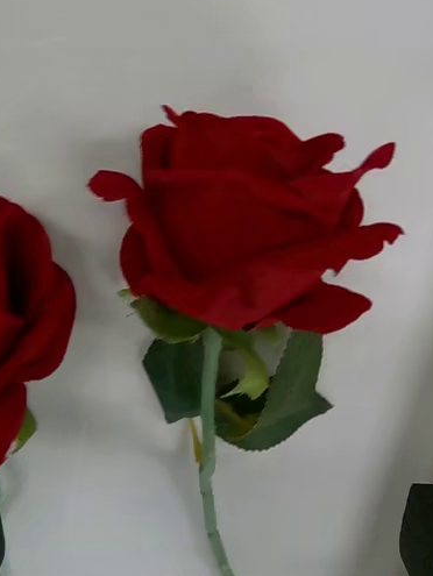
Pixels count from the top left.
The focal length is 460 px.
Question: Kindly provide the distance between the deep red rose near (249, 219) and the spot at (324, 137). [cm] Digits only.
Answer: 4.7

Question: depth from camera for the spot at (252, 171)
[cm] Digits only.
Answer: 14.8

Question: Depth estimate for the spot at (335, 4), please. [cm] Digits only.
Answer: 16.0

Question: What's the distance to the spot at (324, 137) from the camera position? [cm] Digits only.
Answer: 16.8

Question: Estimate depth: the deep red rose near (249, 219). [cm] Digits only.
Answer: 14.9

